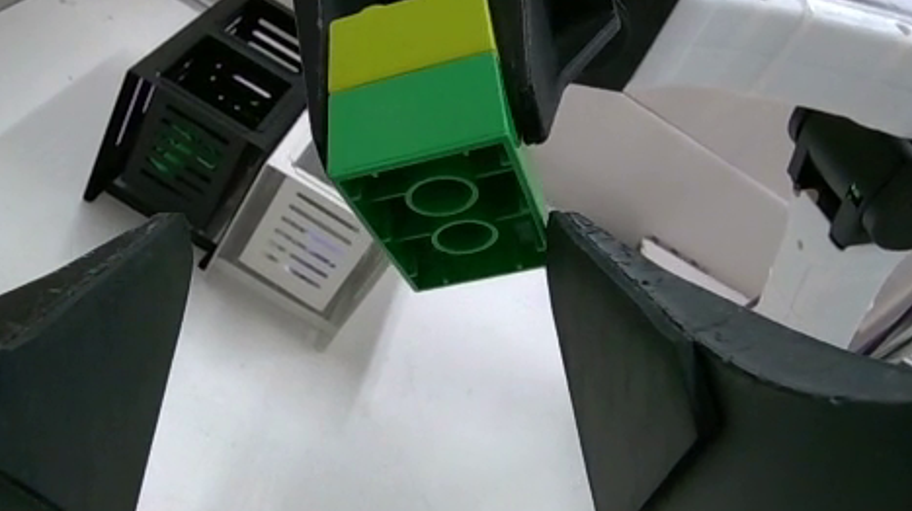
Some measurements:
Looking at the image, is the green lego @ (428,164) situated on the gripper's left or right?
right
